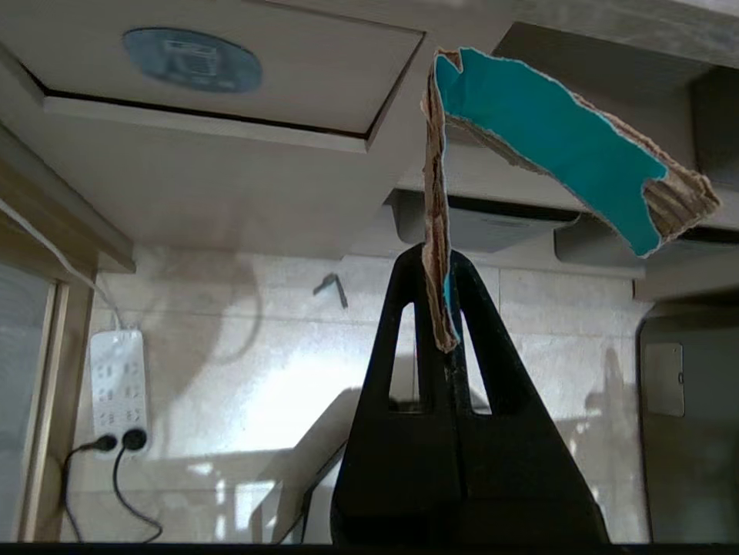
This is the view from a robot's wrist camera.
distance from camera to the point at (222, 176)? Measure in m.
Roughly 0.585m from the viewpoint.
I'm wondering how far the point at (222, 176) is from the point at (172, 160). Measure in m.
Looks like 0.058m.
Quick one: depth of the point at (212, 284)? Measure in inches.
Close to 40.5in.
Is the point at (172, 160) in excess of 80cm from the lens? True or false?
false
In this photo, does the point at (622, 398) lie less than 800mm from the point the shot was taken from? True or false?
false
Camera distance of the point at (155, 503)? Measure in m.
Roughly 0.946m.
